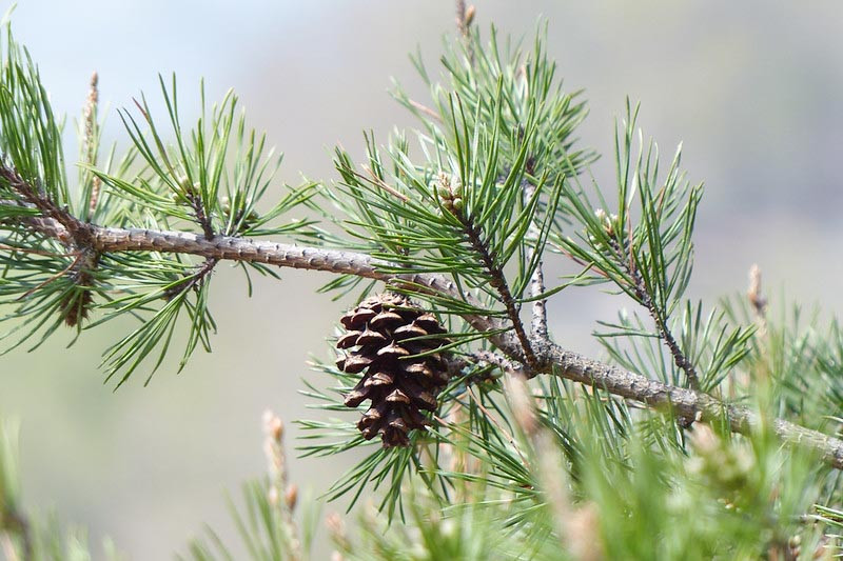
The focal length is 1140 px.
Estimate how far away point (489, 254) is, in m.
0.321
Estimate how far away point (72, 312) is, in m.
0.386
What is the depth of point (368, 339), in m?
0.350
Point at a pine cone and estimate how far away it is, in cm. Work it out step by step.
Position in the image: (392, 365)
Opposite edges: (386, 294), (399, 445)
Span in pixels = sqrt((399 - 386)^2 + (445 - 294)^2) = 152 px
Physical span ≈ 4.7 cm
Depth = focal length * physical span / span in pixels = 1140 * 4.7 / 152 = 35.2 cm
